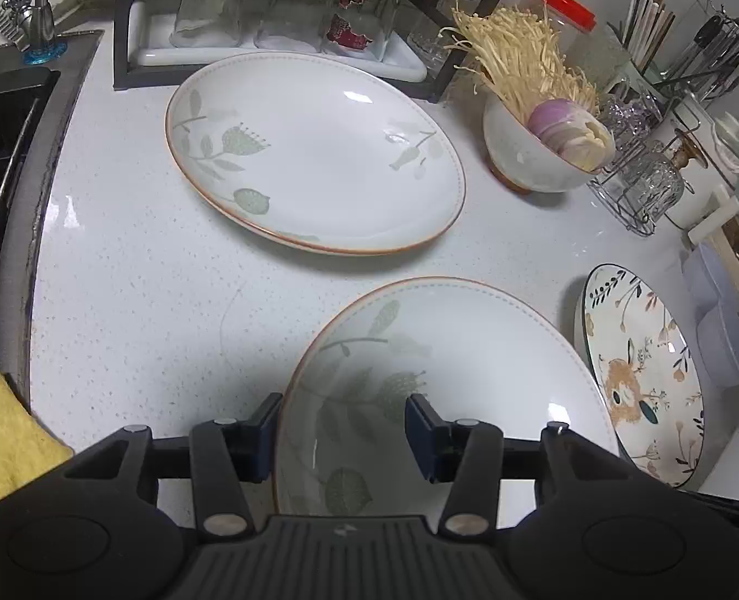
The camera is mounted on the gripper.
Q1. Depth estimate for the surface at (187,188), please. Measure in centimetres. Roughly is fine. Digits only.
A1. 21

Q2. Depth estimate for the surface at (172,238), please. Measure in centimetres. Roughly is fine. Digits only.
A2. 19

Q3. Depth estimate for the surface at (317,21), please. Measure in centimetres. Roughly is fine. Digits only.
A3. 31

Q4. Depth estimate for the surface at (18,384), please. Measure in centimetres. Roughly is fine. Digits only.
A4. 13

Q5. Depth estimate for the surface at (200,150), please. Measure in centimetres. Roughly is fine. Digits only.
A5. 21

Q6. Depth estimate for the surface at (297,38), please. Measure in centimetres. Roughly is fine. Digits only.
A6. 32

